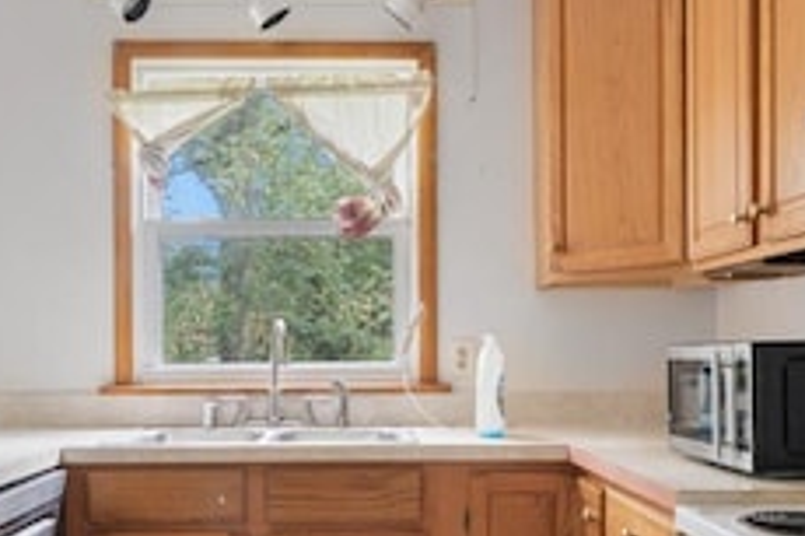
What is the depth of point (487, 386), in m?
2.664
